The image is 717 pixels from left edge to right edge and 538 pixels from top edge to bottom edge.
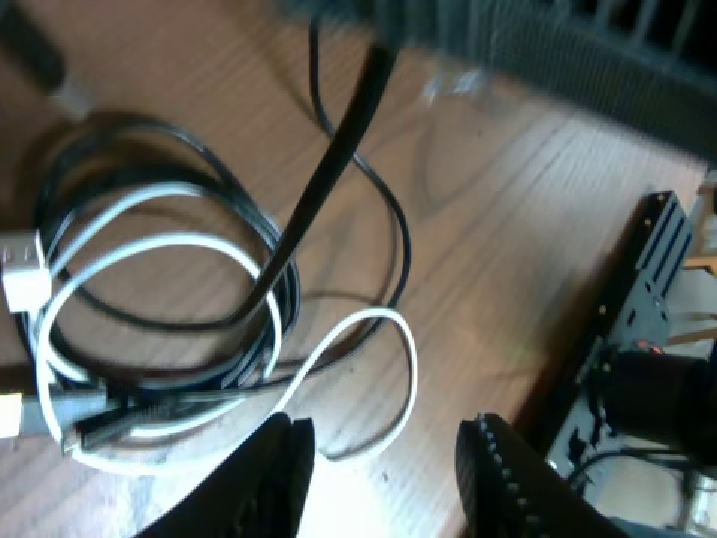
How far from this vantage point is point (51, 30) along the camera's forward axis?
7.88 inches

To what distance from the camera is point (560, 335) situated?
0.366m

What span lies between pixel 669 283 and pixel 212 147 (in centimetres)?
39.9

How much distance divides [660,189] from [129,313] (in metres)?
0.469

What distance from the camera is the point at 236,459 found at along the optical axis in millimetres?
73

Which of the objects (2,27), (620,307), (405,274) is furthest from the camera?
(620,307)

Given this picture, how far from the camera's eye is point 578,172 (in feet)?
1.257

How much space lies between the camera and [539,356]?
351 mm

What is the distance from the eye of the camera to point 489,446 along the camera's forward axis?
8.0 cm

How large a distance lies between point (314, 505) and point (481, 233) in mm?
195

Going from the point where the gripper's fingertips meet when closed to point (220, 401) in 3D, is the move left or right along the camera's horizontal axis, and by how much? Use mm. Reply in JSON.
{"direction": "left", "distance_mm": 68}

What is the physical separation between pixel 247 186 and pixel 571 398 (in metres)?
0.260

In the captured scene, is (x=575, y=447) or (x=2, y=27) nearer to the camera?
(x=2, y=27)

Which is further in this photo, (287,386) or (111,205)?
(287,386)

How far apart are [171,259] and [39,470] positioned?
0.096 metres

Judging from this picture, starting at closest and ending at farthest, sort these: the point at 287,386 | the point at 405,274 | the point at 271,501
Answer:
the point at 271,501 → the point at 287,386 → the point at 405,274

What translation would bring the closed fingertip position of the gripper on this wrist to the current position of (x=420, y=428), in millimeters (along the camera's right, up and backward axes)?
(33, -62, -196)

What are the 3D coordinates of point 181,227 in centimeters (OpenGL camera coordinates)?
(-8.0, 1.9, -22.4)

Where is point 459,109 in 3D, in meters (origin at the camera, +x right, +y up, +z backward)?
(0.067, 0.105, -0.316)

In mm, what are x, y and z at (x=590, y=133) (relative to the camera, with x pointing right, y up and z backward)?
(194, 113, -394)

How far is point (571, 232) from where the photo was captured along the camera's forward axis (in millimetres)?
376

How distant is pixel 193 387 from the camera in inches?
8.78

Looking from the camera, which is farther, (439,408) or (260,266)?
(439,408)

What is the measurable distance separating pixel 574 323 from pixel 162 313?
0.989ft

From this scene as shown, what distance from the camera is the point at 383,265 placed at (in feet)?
0.922

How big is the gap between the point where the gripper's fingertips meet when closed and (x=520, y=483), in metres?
0.035

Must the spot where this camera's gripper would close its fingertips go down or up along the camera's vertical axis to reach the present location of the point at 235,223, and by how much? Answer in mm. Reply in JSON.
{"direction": "up", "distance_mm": 56}
